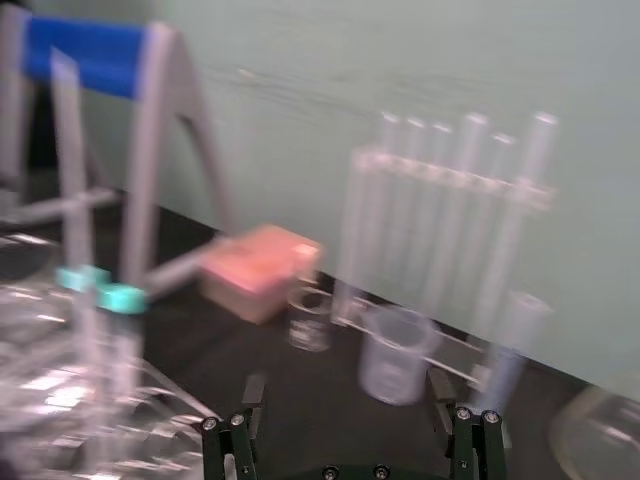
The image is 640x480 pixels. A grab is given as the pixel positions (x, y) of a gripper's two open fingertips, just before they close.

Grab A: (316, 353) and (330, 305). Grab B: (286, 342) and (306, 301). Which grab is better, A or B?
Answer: B

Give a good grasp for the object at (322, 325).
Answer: [[276, 312], [346, 336]]

